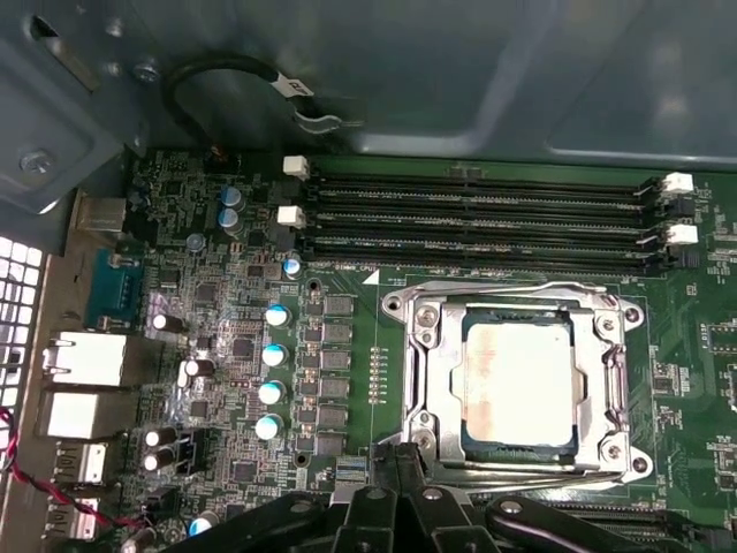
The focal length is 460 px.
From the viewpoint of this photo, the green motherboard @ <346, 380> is 17.0 centimeters away.
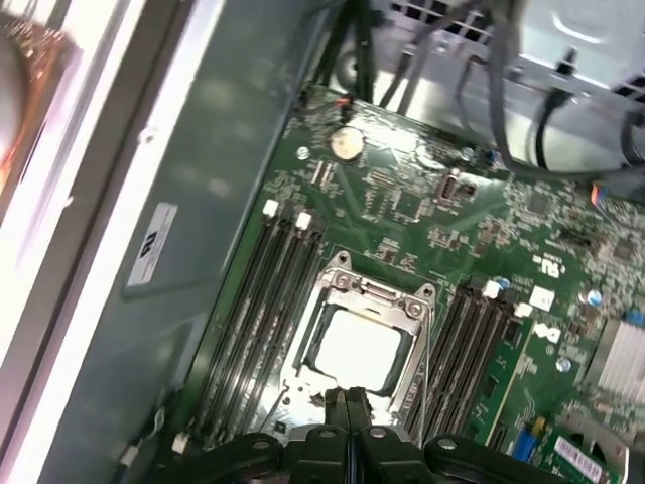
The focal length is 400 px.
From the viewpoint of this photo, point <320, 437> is 10.5 centimeters away.
